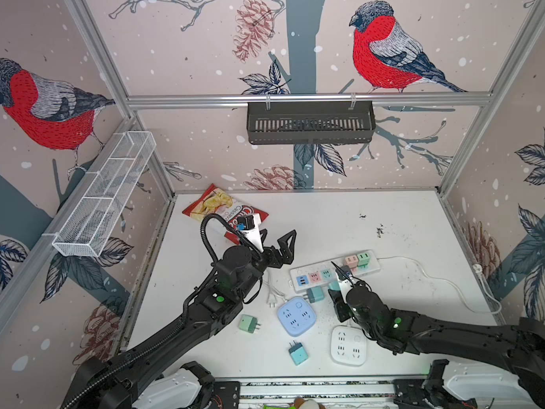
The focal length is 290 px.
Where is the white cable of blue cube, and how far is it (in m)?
(269, 286), 0.948 m
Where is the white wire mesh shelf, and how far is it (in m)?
(86, 234), 0.706 m
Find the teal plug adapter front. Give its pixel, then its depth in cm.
(299, 355), 79.8 cm
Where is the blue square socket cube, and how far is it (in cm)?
(297, 316), 86.3 cm
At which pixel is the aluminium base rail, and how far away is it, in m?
(362, 408), 0.736 m
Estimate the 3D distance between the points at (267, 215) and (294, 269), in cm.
27.4
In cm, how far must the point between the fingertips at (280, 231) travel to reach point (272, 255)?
10.9
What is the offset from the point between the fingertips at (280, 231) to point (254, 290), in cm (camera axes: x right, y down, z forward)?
-5.6, 13.1, -10.5
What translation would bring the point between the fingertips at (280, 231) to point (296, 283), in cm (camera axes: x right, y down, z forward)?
4.7, 17.9, 16.6
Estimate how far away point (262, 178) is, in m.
1.24
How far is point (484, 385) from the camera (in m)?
0.55
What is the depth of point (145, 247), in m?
1.12
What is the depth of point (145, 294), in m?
0.95
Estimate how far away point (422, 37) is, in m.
0.84
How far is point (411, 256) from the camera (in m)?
1.04
